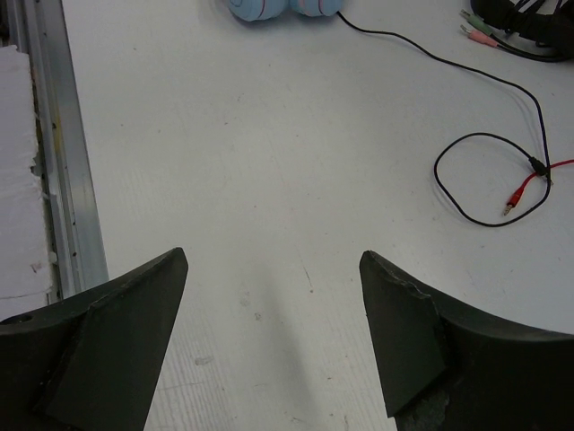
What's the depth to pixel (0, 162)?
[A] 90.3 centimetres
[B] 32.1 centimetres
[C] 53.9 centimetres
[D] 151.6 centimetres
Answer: [B]
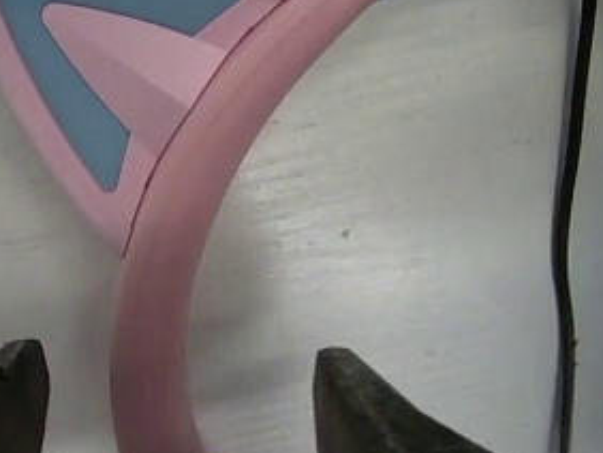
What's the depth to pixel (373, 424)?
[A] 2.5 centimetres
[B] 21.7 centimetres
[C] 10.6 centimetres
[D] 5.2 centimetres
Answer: [C]
